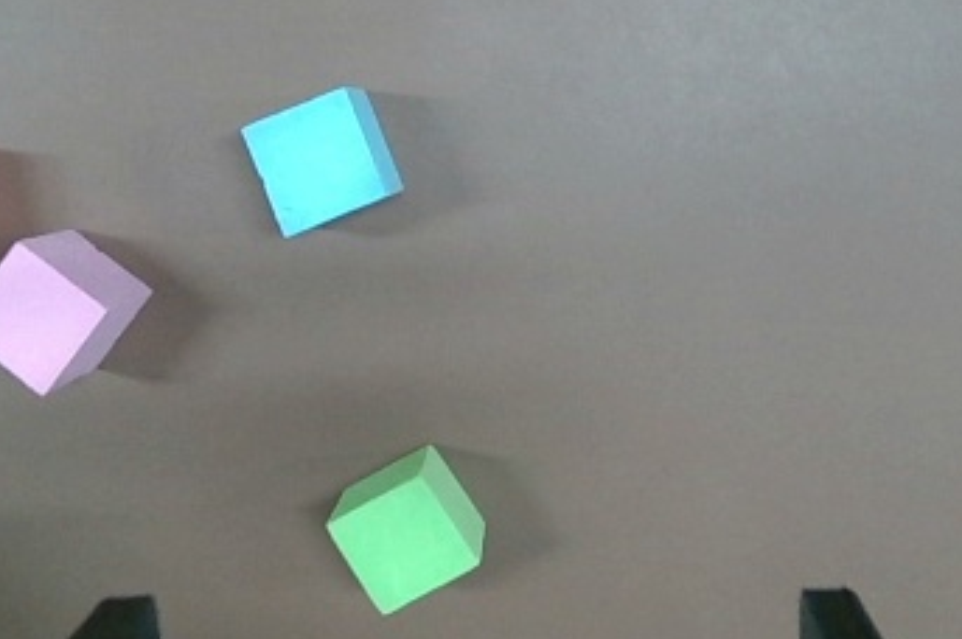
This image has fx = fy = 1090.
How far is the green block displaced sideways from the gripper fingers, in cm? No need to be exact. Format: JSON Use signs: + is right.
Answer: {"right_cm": -6}
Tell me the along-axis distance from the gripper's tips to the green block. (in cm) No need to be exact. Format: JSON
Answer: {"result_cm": 39}
